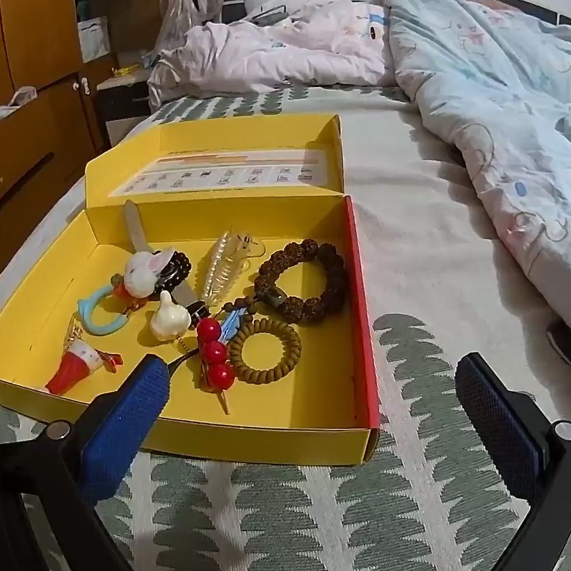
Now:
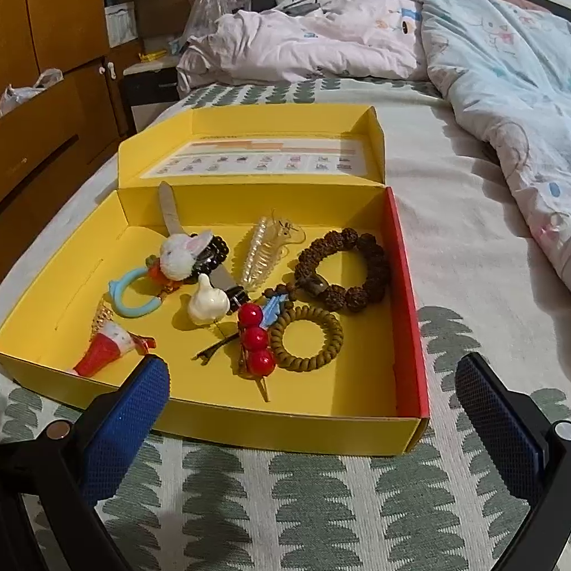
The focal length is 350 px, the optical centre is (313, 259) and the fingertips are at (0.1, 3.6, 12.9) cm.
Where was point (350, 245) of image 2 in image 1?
[310, 256]
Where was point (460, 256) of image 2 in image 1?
[423, 262]
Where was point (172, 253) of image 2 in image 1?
[135, 271]
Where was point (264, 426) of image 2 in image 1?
[224, 438]
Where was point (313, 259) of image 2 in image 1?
[273, 271]
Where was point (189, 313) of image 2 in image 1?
[152, 329]
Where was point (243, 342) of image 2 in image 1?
[203, 356]
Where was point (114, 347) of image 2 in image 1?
[83, 365]
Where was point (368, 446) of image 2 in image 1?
[327, 456]
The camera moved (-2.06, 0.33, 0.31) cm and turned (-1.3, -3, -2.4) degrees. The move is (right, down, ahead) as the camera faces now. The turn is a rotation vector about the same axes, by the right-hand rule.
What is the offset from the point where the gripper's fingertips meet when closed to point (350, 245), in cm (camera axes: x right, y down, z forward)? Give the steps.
Same point in image 1: (310, 256)
Lens distortion: small
Corrected for the turn = (310, 256) rotated by (1.3, 3, 2.4) degrees = (329, 248)
Shift in x = 329 − 350 = -21 px
Pixels from centre = 329 − 313 = 16 px
Depth = (focal length × move right − pixels from centre × move ahead) ÷ shift = (350 × (-2.06) − 16 × 0.31) ÷ (-21) = (-721 − 4.96) ÷ (-21) = -725.96 ÷ (-21) = 34.6 cm
Right of the camera = (x − centre x) × depth ÷ focal length = (350 − 313) × 34.6 ÷ 350 = 3.7 cm
Down from the camera = (y − centre y) × depth ÷ focal length = (245 − 259) × 34.6 ÷ 350 = -1.4 cm
From the fingertips = (right, down, depth) − fingertips = (3.7, -1.4, 34.6) − (0.1, 3.6, 12.9) = (3.6, -5.0, 21.7) cm
Is that point where the fingertips would close? no
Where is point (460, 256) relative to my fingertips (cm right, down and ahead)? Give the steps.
Same point in image 1: (423, 262)
Lens distortion: too large to triangulate
Estimated depth ≈ 34.4 cm
Right of the camera ≈ 15.4 cm
Down from the camera ≈ -0.3 cm
From the fingertips = (right, down, depth) − fingertips = (15.4, -0.3, 34.4) − (0.1, 3.6, 12.9) = (15.3, -3.9, 21.5) cm
Is that point where the fingertips would close? no
